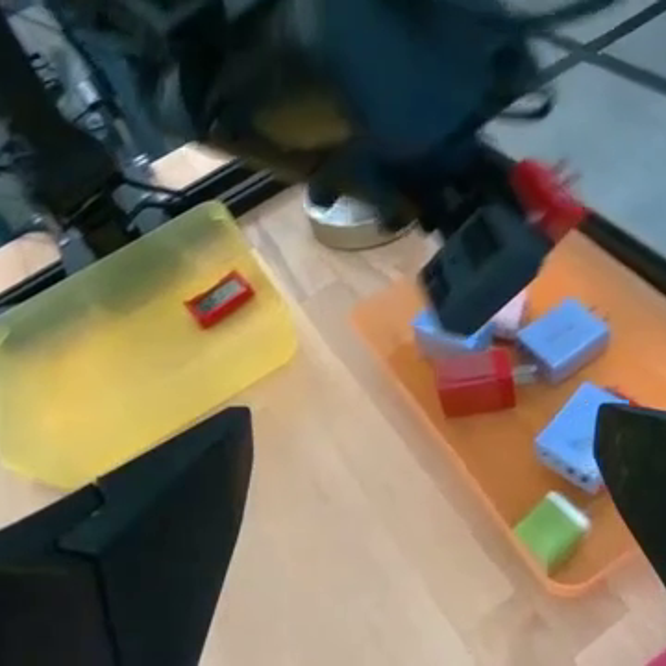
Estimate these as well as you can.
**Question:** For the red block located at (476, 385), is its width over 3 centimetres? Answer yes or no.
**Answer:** Yes.

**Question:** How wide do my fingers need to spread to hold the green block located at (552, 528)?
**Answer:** The width across the green block located at (552, 528) works out to 42 millimetres.

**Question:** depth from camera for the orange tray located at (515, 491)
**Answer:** From where the picture was taken, the orange tray located at (515, 491) is about 419 millimetres away.

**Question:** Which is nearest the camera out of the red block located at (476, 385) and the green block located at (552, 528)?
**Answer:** Between the green block located at (552, 528) and the red block located at (476, 385), the nearer to the camera turns out to be the green block.

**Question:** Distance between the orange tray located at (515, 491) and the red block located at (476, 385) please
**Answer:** A string stretched from the orange tray located at (515, 491) to the red block located at (476, 385) would measure 78 millimetres.

